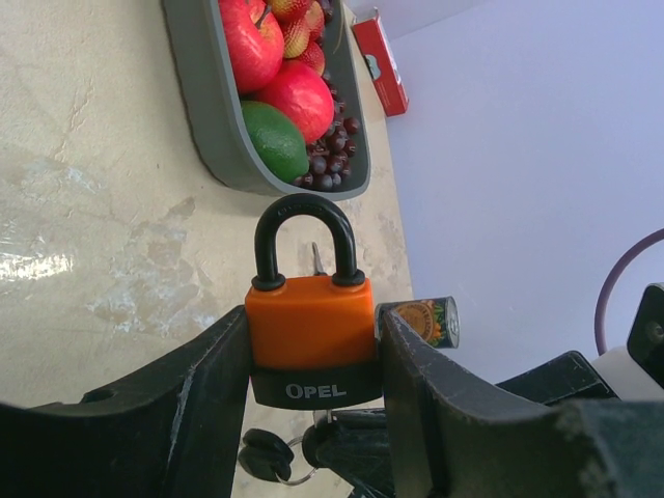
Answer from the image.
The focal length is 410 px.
### What's the distance from my viewpoint to the spot at pixel x=617, y=142? Give it in m.
0.669 m

### What's the depth of the spot at pixel x=306, y=62 in this frame? Give it in m.
0.395 m

### how far away is the spot at pixel x=522, y=242 from the camera in this shot
Give it in m.
0.742 m

### I wonder if the spot at pixel x=107, y=222 is further away from the camera than the spot at pixel x=151, y=114. Answer yes or no.
no

### Which one is more distant from the lens: the spot at pixel x=457, y=186 or the spot at pixel x=256, y=59?
the spot at pixel x=457, y=186

### Distance from the spot at pixel x=457, y=186 to the spot at pixel x=107, y=222? Give it in m.
0.665 m

